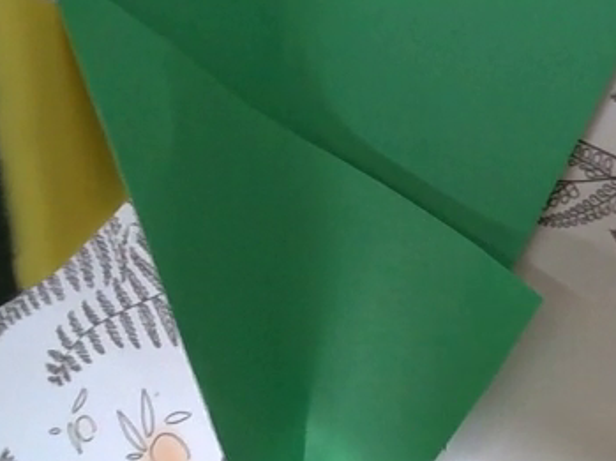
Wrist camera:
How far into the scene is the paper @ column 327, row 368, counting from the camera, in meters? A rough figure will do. About 0.13 meters
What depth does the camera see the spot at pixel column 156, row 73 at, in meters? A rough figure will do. About 0.10 meters
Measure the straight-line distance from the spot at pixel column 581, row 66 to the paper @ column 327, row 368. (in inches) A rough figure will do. About 3 inches
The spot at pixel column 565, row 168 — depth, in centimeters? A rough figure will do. About 11 centimeters
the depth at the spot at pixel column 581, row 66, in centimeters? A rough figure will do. About 11 centimeters
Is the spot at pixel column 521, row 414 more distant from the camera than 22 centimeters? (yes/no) No
